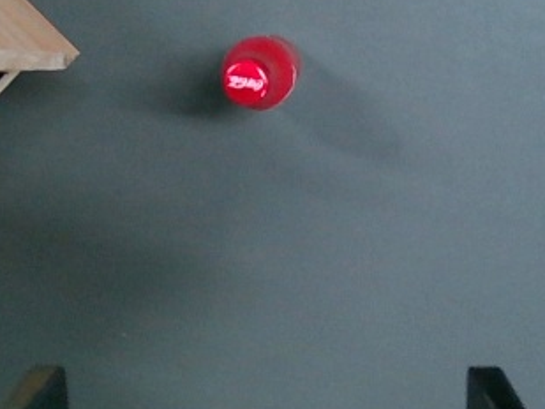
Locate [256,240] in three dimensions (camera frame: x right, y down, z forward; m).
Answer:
(-0.014, 0.032, 0.627)

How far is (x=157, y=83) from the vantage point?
0.594 m

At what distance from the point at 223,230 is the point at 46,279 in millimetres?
173

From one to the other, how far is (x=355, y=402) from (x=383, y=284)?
0.123 m

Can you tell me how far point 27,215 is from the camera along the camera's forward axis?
633mm

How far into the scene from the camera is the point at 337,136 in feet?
1.959

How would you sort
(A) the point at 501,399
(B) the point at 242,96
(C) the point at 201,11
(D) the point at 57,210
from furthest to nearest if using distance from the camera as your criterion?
(D) the point at 57,210, (C) the point at 201,11, (B) the point at 242,96, (A) the point at 501,399

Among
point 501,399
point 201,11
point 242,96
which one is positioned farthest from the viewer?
point 201,11

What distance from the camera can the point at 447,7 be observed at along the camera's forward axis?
562 mm

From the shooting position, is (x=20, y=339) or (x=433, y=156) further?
(x=20, y=339)

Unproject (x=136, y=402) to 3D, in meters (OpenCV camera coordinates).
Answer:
(-0.130, 0.190, 0.677)

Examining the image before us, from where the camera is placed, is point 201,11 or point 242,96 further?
point 201,11

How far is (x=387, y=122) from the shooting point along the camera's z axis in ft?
1.940

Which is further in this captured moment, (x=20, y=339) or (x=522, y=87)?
(x=20, y=339)

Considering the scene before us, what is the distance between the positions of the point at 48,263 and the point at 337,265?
0.877 ft

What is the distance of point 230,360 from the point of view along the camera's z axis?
66.0 centimetres

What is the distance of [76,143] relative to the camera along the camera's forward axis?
24.12 inches

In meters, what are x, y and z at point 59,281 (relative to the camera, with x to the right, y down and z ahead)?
(-0.198, 0.070, 0.649)

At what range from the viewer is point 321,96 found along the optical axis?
0.589 metres

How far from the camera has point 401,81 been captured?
1.907ft

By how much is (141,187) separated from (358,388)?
27.9cm

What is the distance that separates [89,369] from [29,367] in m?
0.058

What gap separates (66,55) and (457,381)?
0.463m
